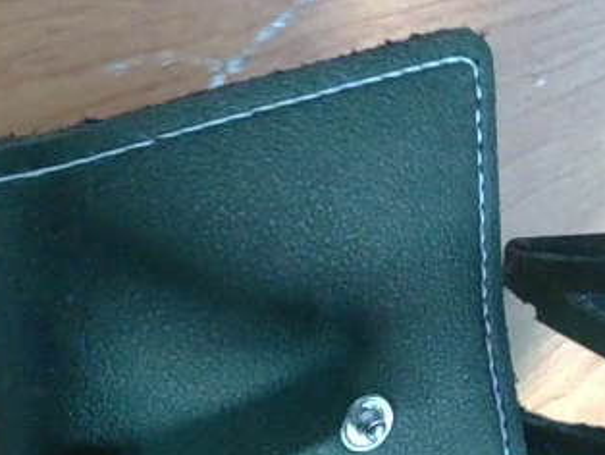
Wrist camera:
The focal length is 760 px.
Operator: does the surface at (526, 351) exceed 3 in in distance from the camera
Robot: yes
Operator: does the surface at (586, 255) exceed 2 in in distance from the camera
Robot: yes
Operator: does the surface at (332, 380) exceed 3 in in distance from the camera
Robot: yes
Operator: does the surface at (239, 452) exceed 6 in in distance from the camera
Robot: no
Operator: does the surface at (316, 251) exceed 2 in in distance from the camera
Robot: yes
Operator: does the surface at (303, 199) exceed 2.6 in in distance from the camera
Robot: yes
